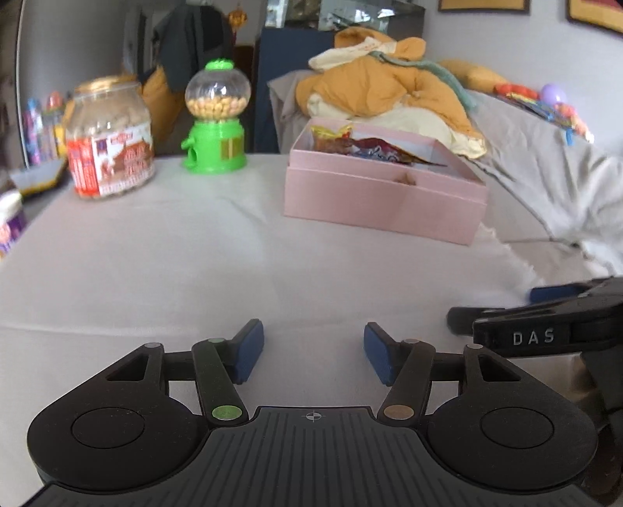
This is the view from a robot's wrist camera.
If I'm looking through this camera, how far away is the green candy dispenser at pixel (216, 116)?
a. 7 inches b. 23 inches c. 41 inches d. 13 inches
d

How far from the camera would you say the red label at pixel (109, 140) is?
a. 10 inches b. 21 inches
a

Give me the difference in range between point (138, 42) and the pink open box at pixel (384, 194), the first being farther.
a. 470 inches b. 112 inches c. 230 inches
b

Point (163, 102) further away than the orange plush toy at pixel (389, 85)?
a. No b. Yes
b

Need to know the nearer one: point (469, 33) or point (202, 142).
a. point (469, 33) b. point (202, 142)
b

